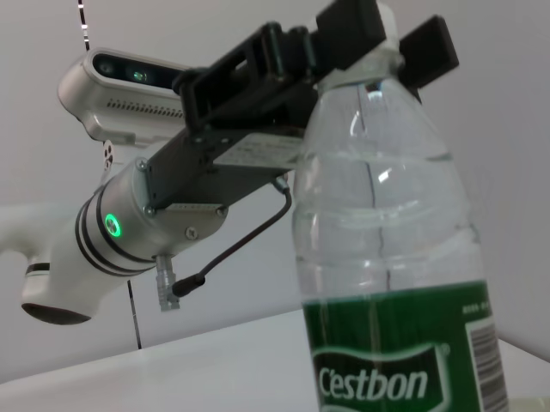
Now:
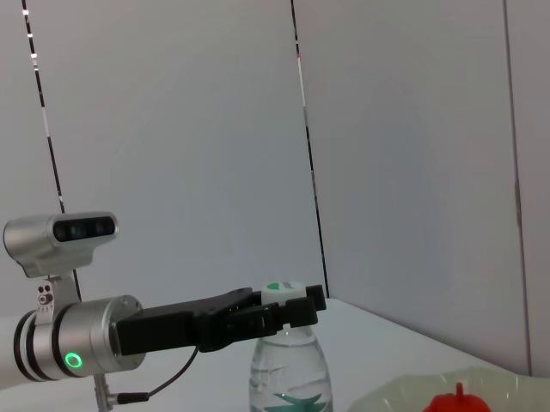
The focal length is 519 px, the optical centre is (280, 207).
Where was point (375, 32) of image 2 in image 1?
out of view
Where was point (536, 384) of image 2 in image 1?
out of view
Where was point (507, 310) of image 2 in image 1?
out of view
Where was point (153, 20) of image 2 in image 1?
out of view
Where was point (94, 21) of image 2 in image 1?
out of view
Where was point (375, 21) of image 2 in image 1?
out of view
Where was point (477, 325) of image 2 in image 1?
out of view
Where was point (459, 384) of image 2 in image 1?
out of view
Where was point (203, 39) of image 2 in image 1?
out of view
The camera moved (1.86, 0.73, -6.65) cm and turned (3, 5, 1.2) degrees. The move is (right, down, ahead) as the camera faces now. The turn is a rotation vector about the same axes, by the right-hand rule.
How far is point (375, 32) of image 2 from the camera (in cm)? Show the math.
Match in image 1: out of view, so can't triangulate
Estimated depth ≈ 71.2 cm
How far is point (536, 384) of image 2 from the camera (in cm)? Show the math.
Match in image 1: out of view, so can't triangulate
Estimated depth ≈ 46.2 cm
